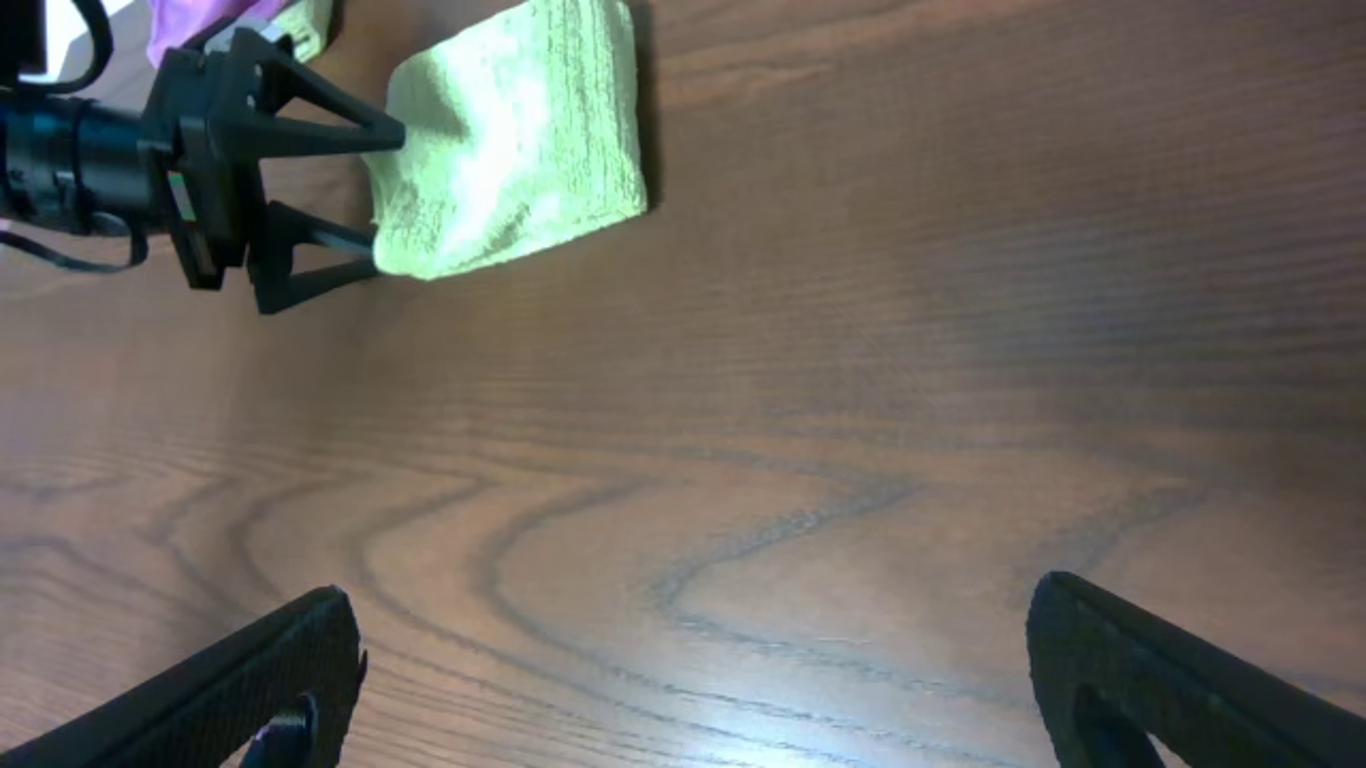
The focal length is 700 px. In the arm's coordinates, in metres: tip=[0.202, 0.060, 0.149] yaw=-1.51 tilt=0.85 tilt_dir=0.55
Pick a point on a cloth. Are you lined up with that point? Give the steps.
Cloth: pixel (509, 178)
Spot straight below the gripper: (909, 611)
Gap right in the image ≈ -0.162 m
Gap up in the image ≈ 0.194 m
Image right, in the arm's axes = (cos(yaw), sin(yaw)) = (cos(-1.51), sin(-1.51)) = (0.061, -0.998)
Image up, in the arm's axes = (-sin(yaw), cos(yaw)) = (0.998, 0.061)
Move = gap right × image right + gap up × image up = -0.162 × (0.061, -0.998) + 0.194 × (0.998, 0.061) = (0.184, 0.174) m
Goal = tip + move = (0.202, 0.060) + (0.184, 0.174) = (0.386, 0.234) m
Distance to move = √(0.184² + 0.174²) = 0.253 m
Lined up (within 0.02 m)? 0.253 ≥ 0.02, so no
